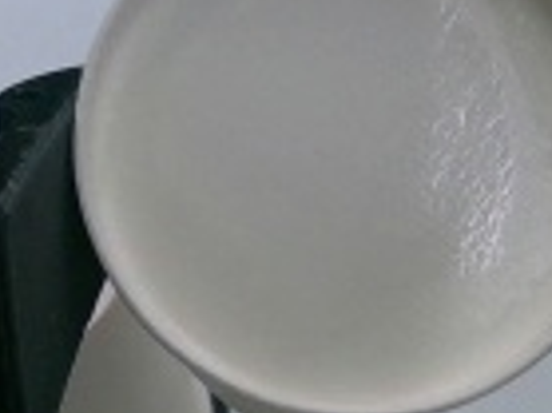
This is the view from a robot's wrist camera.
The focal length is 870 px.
1. Taking depth into account, what's the distance between the spot at x=522, y=208 and the spot at x=224, y=188? Measure in centimeters. Just the number.
2.9
2. Find the distance between the spot at x=307, y=319 and the camera. Measure in centimeters. Just the number.
8.4
3. How far is the spot at x=224, y=188 from me, looking through this camera? Measure in centimeters. Just the number.
8.6
4. Is the gap between the camera and the spot at x=160, y=152 smaller than 6 cm?
No.
